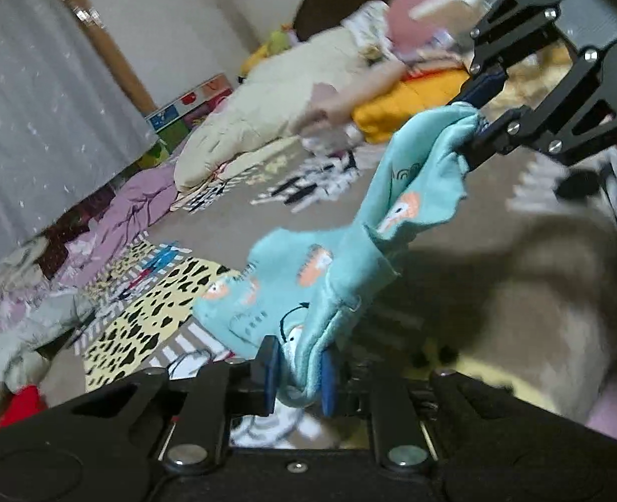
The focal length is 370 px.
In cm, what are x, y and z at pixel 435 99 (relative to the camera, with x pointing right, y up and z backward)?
(21.4, 25.3, -56.2)

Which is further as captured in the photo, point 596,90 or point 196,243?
point 196,243

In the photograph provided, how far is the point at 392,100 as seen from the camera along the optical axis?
61.4 centimetres

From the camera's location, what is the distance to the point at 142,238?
122.8cm

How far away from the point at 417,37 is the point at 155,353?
3.602 feet

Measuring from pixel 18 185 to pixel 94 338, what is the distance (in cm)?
124.6

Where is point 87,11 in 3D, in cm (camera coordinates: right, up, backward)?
(-116.6, 128.9, -141.5)

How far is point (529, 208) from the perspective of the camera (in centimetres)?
30.4

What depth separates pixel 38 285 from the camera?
1155 millimetres

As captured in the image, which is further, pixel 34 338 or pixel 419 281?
pixel 34 338

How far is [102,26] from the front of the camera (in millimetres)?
1486

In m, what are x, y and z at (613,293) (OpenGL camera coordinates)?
(0.212, -0.028, -0.192)

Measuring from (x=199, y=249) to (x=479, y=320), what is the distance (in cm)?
58.7

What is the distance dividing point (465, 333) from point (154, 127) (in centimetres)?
185.3

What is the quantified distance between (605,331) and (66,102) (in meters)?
1.985

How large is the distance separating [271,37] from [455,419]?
194.1cm

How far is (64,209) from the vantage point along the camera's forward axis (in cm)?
147.2

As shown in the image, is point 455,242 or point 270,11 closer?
point 455,242

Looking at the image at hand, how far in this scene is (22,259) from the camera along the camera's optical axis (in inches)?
48.52

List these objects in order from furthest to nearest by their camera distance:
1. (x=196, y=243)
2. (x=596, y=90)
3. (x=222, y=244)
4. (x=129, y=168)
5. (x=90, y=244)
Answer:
(x=129, y=168) > (x=90, y=244) > (x=196, y=243) > (x=222, y=244) > (x=596, y=90)

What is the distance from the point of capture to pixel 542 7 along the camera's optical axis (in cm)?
15.8

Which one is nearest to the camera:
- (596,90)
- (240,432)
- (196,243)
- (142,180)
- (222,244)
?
(596,90)

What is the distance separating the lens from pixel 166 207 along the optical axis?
1374 mm
